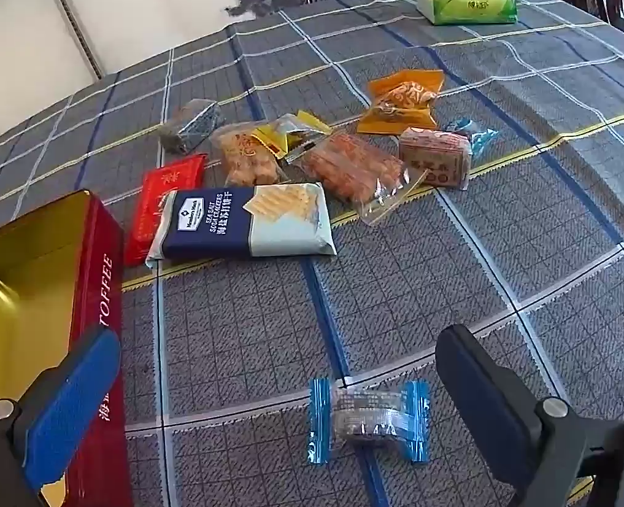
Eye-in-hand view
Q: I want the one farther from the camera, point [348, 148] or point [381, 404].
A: point [348, 148]
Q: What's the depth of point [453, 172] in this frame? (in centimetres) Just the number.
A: 24.3
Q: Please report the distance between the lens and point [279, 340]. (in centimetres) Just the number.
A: 20.9
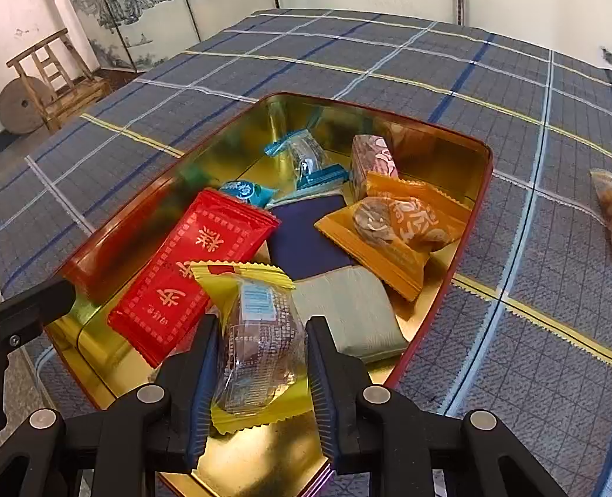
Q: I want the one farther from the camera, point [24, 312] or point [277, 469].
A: point [277, 469]
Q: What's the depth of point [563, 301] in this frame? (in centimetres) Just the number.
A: 17.4
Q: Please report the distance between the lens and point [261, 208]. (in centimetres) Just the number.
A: 21.2
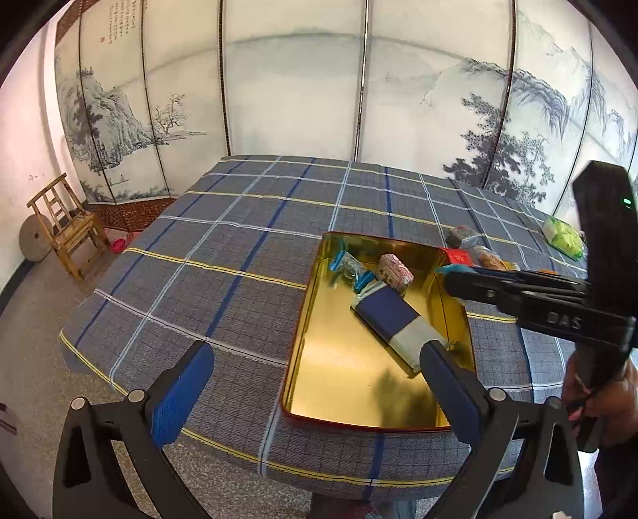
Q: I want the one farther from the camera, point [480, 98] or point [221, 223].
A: point [480, 98]
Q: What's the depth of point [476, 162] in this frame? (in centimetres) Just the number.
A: 67.8
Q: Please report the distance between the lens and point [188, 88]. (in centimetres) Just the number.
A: 67.8
